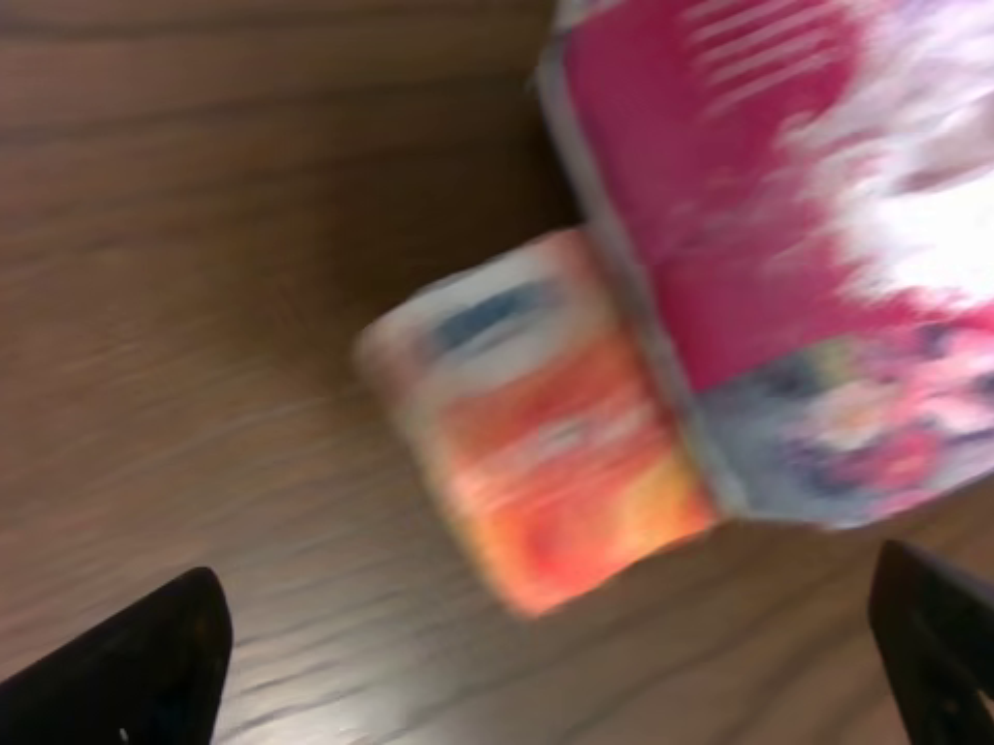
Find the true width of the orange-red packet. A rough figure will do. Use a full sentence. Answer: The width of the orange-red packet is 5 cm.
